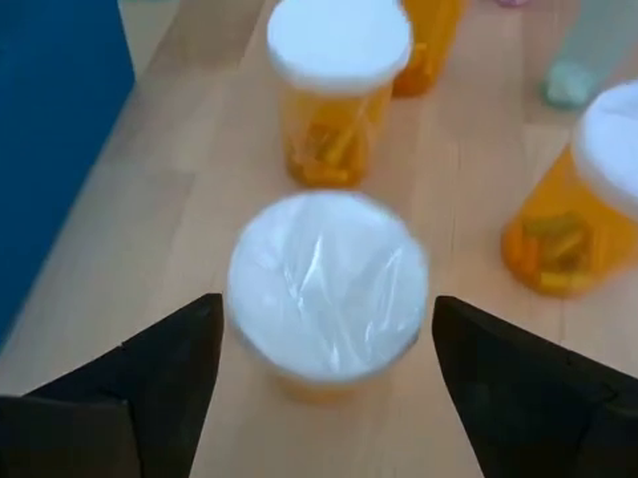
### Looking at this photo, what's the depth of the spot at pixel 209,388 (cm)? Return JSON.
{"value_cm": 9.6}

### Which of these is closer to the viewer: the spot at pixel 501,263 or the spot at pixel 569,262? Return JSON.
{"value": "spot at pixel 569,262"}

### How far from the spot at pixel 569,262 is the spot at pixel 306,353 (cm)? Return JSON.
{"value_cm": 10.6}

